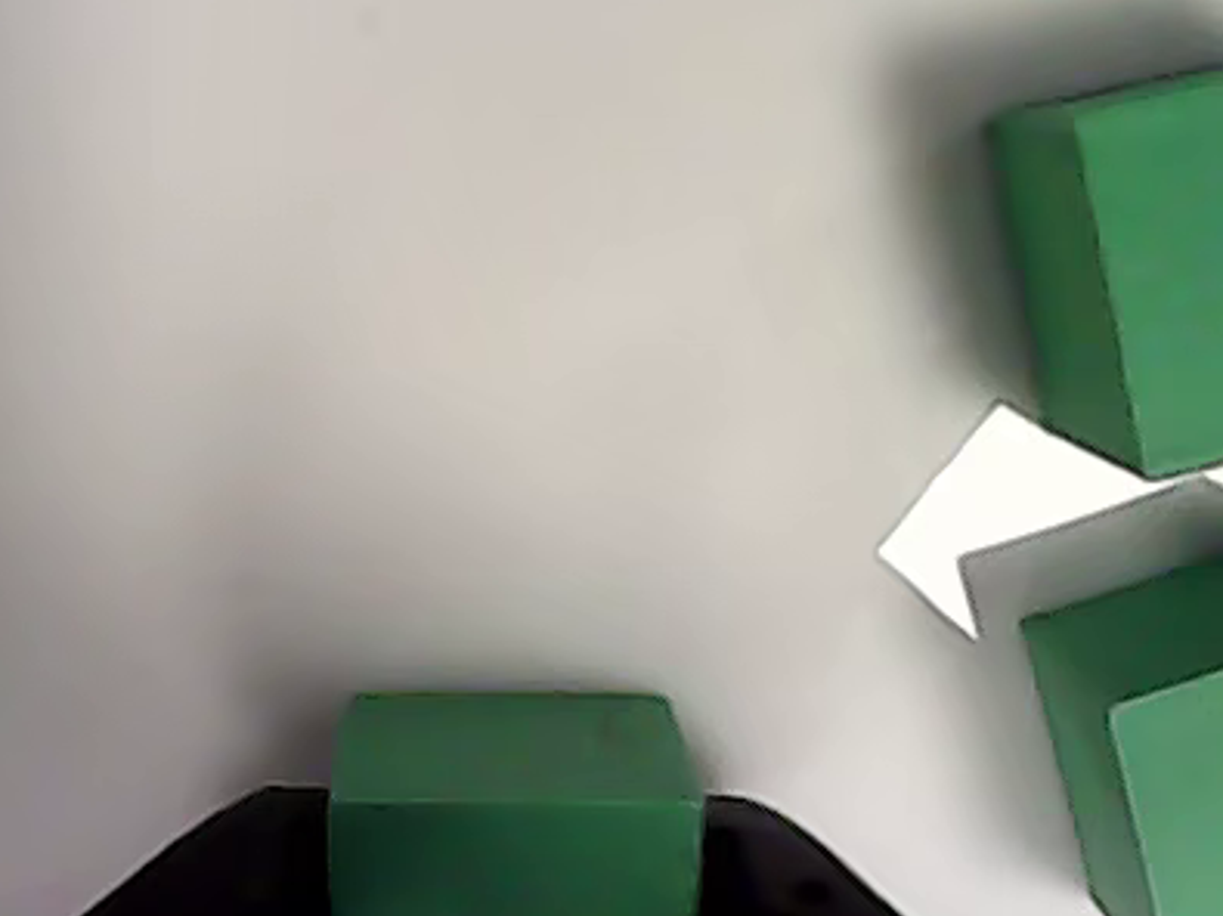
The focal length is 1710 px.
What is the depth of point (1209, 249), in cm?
8.5
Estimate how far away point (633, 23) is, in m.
0.103
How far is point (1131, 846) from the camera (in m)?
0.092
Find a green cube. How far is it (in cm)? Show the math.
Position in the image: (512, 827)
Edge pixels: (332, 912), (695, 912)
Apparent size = 695 − 332 = 363 px
Physical size ≈ 2.1 cm
Depth = focal length × physical size ÷ apparent size = 1710 × 2.1 ÷ 363 = 9.9 cm
